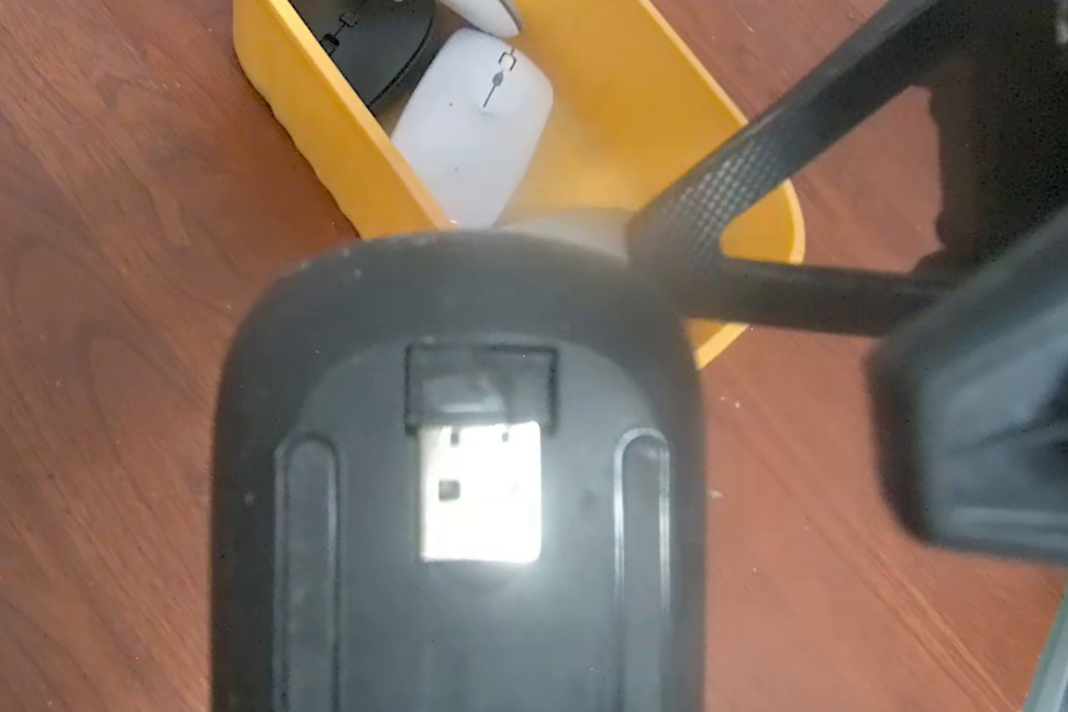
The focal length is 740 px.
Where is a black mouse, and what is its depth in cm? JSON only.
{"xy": [366, 8], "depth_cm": 32.5}
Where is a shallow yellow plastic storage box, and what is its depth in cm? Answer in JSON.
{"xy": [645, 109], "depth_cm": 35.1}
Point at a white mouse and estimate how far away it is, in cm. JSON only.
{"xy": [476, 113], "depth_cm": 32.4}
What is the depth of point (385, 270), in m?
0.074
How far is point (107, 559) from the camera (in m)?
0.222
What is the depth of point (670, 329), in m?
0.076
